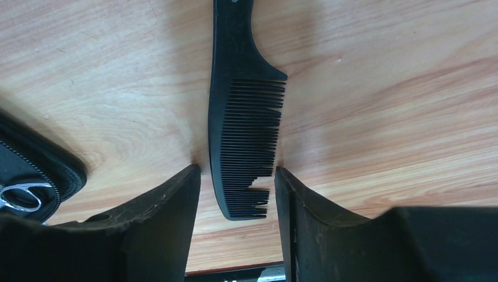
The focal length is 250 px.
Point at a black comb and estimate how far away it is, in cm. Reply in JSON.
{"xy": [246, 95], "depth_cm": 11.4}
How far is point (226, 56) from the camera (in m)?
0.102
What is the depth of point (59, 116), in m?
0.125
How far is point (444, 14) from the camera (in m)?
0.092
